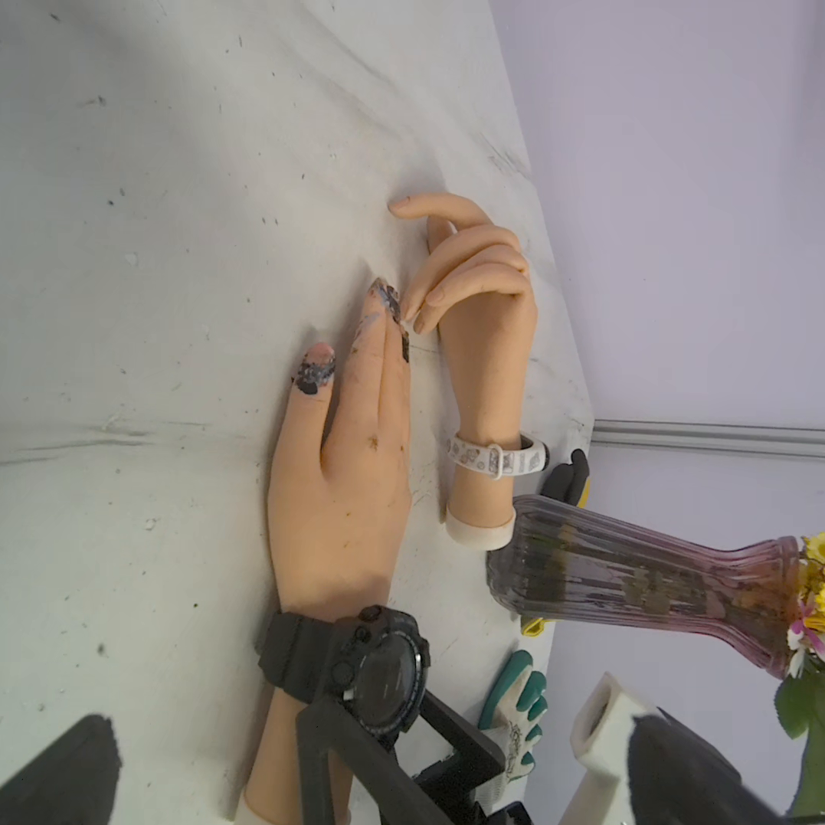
<question>If the arm is centered on the white patterned watch at pixel (493, 461) and needs to be centered on the black watch at pixel (361, 659), does it move left or right in the camera view?</question>
<answer>Left</answer>
<question>Relative to the vase, is the camera's pointing error a leftward one?</question>
<answer>Yes</answer>
<question>Would the black watch at pixel (361, 659) take up more of the picture if it were relocated to the white patterned watch at pixel (493, 461)'s position?</question>
<answer>No</answer>
<question>Suppose the vase leans over sideways onto the black watch at pixel (361, 659). Which side of the vase should be propped, left or right, camera's view?</question>
<answer>Left</answer>
<question>Calling sorted(objects, key=lambda o: o.y) on pixel coordinates with y pointing down, which is last, the black watch at pixel (361, 659) or the white patterned watch at pixel (493, 461)?</question>
<answer>The black watch</answer>
<question>If the true camera distance of the black watch at pixel (361, 659) were mistakenly recorded as the distance of the vase, would the recorded value for the vase be too high or too low?</question>
<answer>Too low</answer>
